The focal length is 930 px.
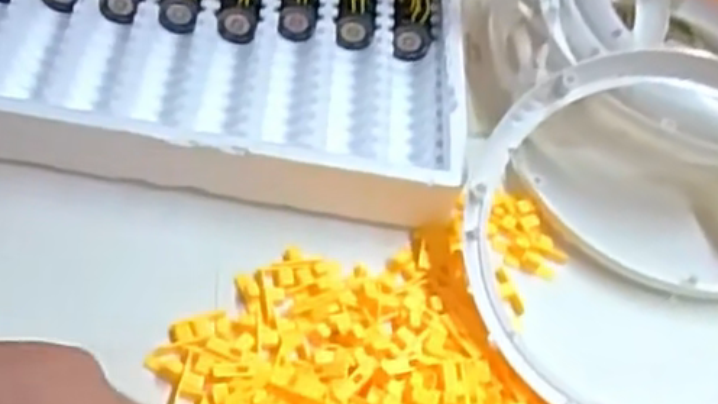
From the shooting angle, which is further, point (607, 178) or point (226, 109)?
point (607, 178)

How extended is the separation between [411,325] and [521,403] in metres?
0.058

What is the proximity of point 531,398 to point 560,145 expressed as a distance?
16.5 cm

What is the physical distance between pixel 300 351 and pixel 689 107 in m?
0.228

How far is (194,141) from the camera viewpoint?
429 millimetres

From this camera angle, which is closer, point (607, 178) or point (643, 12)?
point (607, 178)

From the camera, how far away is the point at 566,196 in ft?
1.639

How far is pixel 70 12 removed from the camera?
0.497m

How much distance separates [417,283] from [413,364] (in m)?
0.049

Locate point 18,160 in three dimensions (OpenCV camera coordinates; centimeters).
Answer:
(-16.7, -2.0, 44.5)

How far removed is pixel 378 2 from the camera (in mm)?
531

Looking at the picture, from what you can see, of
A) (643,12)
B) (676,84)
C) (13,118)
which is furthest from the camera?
(643,12)

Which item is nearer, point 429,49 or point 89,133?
point 89,133

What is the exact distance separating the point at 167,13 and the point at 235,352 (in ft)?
0.663

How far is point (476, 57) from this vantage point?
1.872ft

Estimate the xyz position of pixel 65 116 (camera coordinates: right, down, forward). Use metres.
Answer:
(-0.135, -0.039, 0.421)

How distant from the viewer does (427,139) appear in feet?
1.607

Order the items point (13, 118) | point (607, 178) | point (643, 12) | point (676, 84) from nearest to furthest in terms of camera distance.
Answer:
1. point (13, 118)
2. point (676, 84)
3. point (607, 178)
4. point (643, 12)

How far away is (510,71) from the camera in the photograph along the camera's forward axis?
1.765ft

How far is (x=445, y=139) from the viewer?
1.566 feet

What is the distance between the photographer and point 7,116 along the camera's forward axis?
1.374 ft

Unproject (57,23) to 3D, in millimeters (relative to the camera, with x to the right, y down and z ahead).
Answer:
(-165, -97, 495)

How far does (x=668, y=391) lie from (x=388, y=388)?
138mm
